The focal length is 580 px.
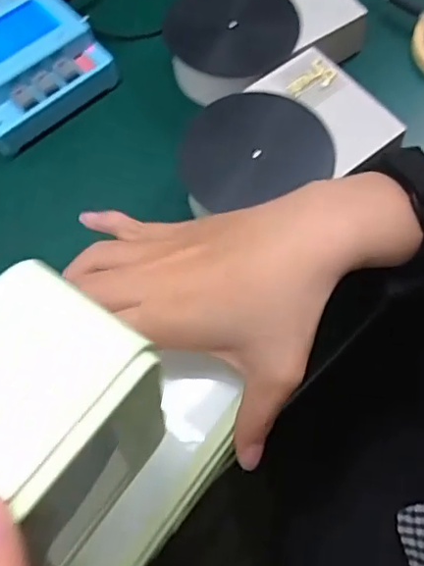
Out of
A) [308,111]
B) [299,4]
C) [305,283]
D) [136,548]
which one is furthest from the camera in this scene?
[299,4]

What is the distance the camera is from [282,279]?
268mm

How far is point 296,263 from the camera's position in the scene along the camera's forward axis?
26.7 cm

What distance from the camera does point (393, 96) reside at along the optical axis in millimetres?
431

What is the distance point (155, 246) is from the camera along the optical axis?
29.9 cm

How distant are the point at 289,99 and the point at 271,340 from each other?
0.18m

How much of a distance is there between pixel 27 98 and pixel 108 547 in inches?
11.12

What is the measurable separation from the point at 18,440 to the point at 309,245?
0.497 ft

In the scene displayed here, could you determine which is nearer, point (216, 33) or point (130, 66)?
point (216, 33)

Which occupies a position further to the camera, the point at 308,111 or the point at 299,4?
the point at 299,4

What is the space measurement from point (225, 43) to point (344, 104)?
97 millimetres

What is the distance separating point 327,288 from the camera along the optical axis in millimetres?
269

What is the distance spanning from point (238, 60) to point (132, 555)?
0.29 meters

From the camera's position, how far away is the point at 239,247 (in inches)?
10.82

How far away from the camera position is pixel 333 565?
3.264 ft

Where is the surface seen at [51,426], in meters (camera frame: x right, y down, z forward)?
(-0.042, 0.036, 0.166)

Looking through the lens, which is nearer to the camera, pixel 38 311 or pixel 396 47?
pixel 38 311

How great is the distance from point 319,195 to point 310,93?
12.5 cm

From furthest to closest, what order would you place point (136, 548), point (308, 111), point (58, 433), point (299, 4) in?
point (299, 4) > point (308, 111) > point (136, 548) > point (58, 433)

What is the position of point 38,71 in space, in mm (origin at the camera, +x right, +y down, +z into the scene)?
(-124, -152, 402)

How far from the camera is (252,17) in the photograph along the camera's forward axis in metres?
0.40

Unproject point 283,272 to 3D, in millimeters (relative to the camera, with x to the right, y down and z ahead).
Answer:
(33, -6, 268)

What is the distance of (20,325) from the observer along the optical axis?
178 mm
